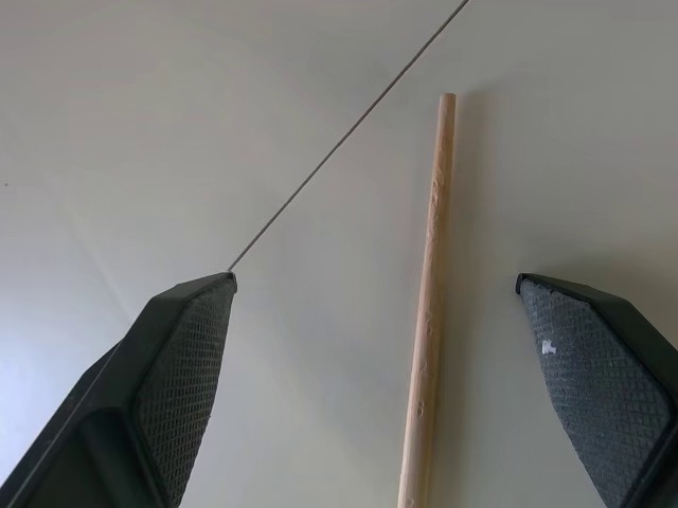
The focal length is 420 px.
As for pixel (184, 322) and pixel (280, 185), the farther away is pixel (280, 185).
As for pixel (589, 482) and pixel (408, 49), the farther away is pixel (408, 49).
The segment joining pixel (280, 185) and pixel (589, 482) has a length of four inches.
Pixel (453, 141) has a depth from the camera of four inches.
Pixel (460, 152) has a depth from the camera of four inches.
